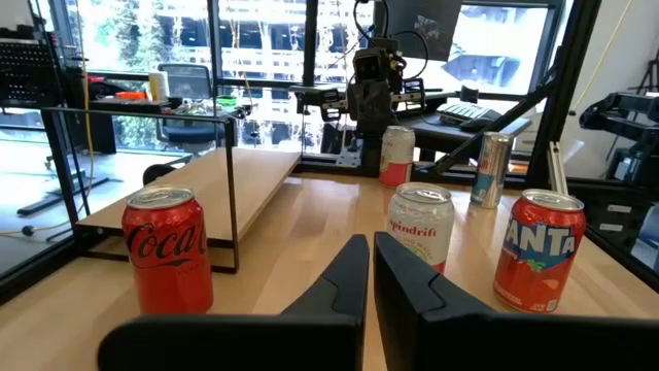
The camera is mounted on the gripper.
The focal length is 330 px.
1. Sweeping your gaze up the frame from its lower edge, which would you notice first, the pink-and-white can at pixel column 422, row 212 or the silver-topped can at pixel column 497, row 140?
the pink-and-white can
2. Which image half, right or left, should the arm drop a lid in so it is on the other side from the silver-topped can at pixel column 497, row 140?
left
3. Suppose the pink-and-white can at pixel column 422, row 212 and the silver-topped can at pixel column 497, row 140 were shifted, keeping their distances from the camera, so it looked straight through both. Which would be in front, the pink-and-white can at pixel column 422, row 212 or the silver-topped can at pixel column 497, row 140?
the pink-and-white can
4. If a pan meant to centre the silver-topped can at pixel column 497, row 140 went the right way but far too far, which edge of the view would the silver-topped can at pixel column 497, row 140 drift toward, left or right?
left
